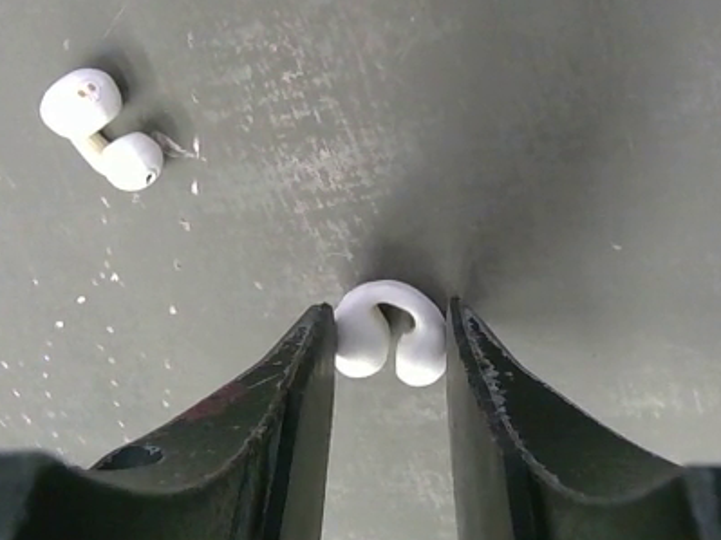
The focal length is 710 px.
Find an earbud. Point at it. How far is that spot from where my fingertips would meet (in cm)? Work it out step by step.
Where the fingertips would meet: at (392, 318), depth ≈ 14.9 cm
Earbud: at (82, 100), depth ≈ 14.3 cm
Forward = object depth - fingertip depth = 14.3 - 14.9 = -0.6 cm
Right of the fingertips ≈ -6.3 cm
Down from the fingertips ≈ -4.5 cm
Straight-line distance = sqrt(forward^2 + right^2 + down^2) = sqrt((-0.6)^2 + (-6.3)^2 + (-4.5)^2) = 7.8 cm
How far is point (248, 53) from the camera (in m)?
0.140
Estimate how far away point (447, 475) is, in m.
0.182
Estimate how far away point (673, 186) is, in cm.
12.5
